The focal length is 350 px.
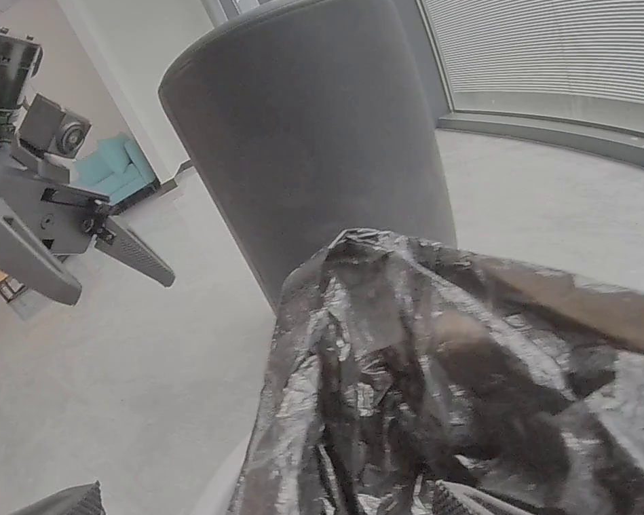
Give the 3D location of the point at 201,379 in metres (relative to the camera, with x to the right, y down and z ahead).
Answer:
(-0.216, 0.219, 0.584)

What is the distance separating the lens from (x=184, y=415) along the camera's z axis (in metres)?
0.52

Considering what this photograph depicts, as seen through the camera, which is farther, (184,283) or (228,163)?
(184,283)

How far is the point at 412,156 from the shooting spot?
396 millimetres

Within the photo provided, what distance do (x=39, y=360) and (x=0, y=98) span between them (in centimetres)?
118.7

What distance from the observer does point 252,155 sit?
14.17 inches

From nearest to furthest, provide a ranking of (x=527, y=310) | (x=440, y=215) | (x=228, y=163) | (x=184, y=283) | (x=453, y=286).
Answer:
(x=527, y=310), (x=453, y=286), (x=228, y=163), (x=440, y=215), (x=184, y=283)

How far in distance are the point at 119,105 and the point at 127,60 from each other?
34.79 inches

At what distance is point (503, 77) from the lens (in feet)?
3.57

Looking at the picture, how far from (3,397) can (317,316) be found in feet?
4.26

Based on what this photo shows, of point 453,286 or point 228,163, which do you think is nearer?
point 453,286

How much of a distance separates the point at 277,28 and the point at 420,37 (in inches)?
49.91

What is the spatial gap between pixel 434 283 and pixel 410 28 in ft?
4.81

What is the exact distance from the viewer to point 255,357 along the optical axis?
1.930 ft

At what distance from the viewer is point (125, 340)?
0.83 metres

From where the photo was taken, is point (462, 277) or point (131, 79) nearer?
point (462, 277)

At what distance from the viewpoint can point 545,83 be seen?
94.8 cm

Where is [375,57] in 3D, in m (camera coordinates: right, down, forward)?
(0.058, -0.199, 0.337)

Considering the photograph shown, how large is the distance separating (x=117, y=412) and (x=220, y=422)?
0.28m

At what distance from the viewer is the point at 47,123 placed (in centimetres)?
16.7

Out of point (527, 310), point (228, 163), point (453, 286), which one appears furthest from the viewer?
point (228, 163)

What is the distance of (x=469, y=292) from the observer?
0.15 m

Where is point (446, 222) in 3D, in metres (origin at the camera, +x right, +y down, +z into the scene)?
(0.167, -0.049, 0.472)
